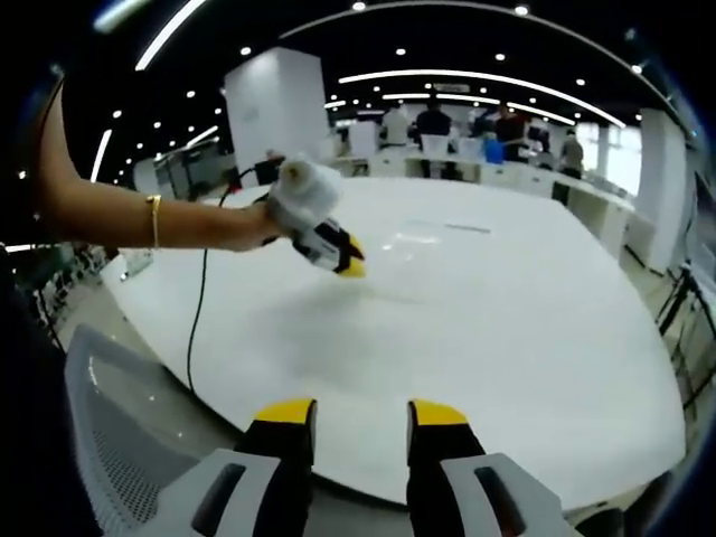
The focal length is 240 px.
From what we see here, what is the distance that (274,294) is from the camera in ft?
1.287

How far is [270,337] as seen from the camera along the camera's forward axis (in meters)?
0.310

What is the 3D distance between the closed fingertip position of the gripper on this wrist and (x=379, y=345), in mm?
158

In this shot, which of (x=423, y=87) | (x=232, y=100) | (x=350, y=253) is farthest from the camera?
(x=423, y=87)

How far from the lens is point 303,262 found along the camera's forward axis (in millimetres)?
475

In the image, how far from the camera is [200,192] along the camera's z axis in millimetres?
4159

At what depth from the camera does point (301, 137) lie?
2804 mm

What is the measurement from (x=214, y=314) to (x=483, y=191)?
41.59 inches

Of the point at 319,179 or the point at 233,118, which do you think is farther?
the point at 233,118

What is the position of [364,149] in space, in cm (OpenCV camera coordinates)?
(6.0, -164.5, 254.0)

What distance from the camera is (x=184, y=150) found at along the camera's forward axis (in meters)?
3.591

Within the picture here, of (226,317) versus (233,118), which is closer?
(226,317)

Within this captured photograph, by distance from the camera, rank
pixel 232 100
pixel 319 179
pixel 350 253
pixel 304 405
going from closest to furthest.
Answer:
pixel 304 405 → pixel 319 179 → pixel 350 253 → pixel 232 100

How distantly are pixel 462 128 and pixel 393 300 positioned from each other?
534.8 centimetres

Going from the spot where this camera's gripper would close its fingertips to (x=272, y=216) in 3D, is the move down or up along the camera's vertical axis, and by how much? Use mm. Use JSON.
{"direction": "up", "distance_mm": 133}

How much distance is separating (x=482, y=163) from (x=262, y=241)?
2.713 meters

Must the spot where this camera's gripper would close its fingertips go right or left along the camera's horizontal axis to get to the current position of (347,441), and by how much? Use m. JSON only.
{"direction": "left", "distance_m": 0.022}

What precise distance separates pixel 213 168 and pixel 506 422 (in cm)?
559.0

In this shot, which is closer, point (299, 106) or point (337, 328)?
point (337, 328)

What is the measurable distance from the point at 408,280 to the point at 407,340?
132mm

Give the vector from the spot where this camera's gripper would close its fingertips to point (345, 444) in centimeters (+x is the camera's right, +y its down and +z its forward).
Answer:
(-2.4, 9.4, 5.7)

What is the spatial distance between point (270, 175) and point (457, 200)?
2.761m

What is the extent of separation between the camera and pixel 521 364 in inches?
8.86

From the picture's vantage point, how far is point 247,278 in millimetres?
450

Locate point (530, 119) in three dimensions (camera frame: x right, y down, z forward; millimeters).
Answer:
(3735, -3611, 3141)

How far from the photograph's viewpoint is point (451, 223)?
584 mm

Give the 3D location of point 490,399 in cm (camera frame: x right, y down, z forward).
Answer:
(13.8, 12.1, 20.0)
